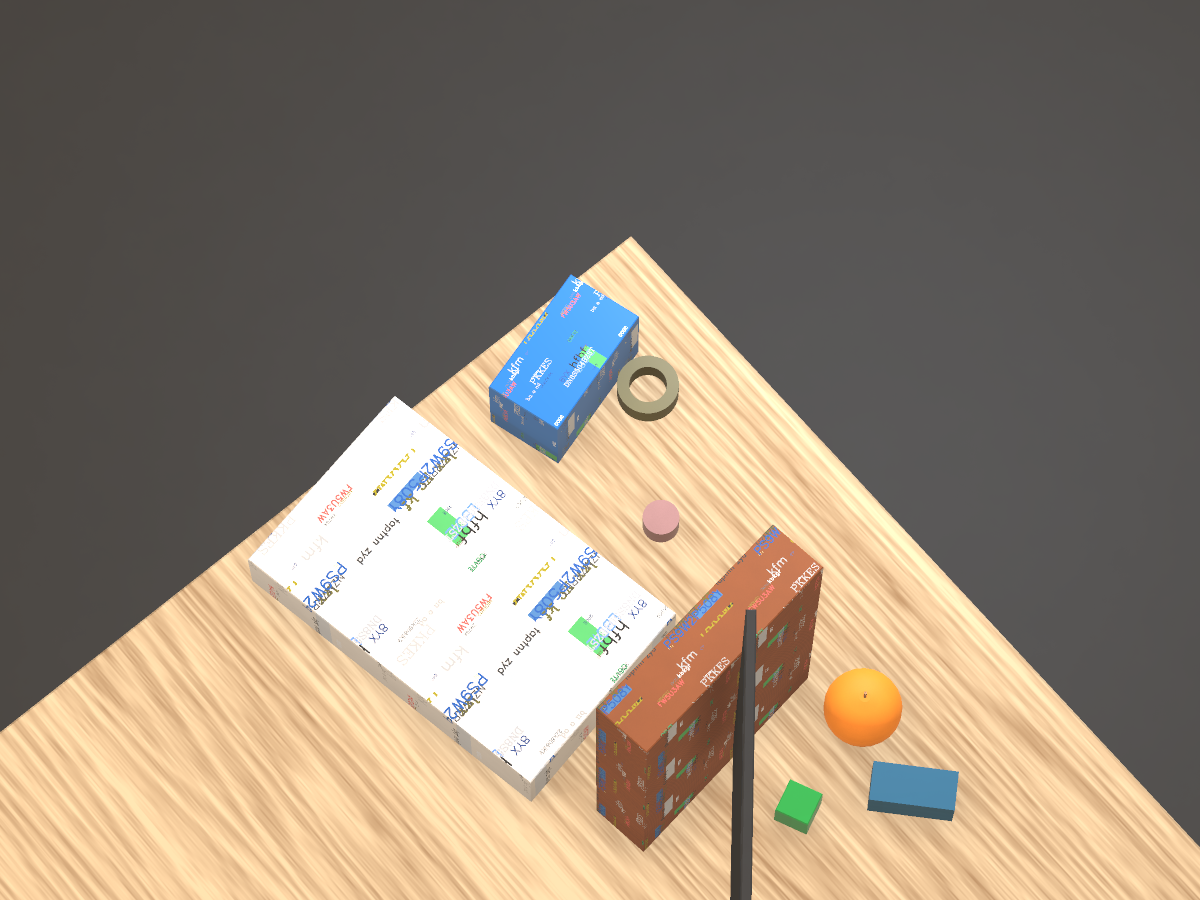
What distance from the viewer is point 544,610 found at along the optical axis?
368.6 centimetres

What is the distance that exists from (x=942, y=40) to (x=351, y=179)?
24.84 inches

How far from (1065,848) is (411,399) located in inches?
43.03

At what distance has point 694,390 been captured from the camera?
3.813m

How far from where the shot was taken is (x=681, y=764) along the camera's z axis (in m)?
3.545

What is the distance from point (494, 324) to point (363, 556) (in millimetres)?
881

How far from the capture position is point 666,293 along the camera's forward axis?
3844 millimetres

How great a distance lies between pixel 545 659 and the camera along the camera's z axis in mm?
3671

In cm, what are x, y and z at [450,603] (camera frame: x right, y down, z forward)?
(-12.3, 12.6, 368.8)

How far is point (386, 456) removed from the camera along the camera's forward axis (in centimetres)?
373.3

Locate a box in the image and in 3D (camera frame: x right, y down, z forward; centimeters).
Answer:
[564,368], at (-3.0, -6.8, 373.3)

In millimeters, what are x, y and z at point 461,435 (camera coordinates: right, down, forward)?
(-117, -12, 3799)

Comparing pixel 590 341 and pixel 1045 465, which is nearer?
pixel 590 341

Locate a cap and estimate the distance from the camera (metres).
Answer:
[660, 521], 3.750 metres

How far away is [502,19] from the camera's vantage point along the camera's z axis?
4673 mm

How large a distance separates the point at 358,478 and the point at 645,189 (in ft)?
3.143

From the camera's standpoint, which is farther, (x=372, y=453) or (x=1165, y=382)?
(x=1165, y=382)

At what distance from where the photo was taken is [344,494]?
372.2cm
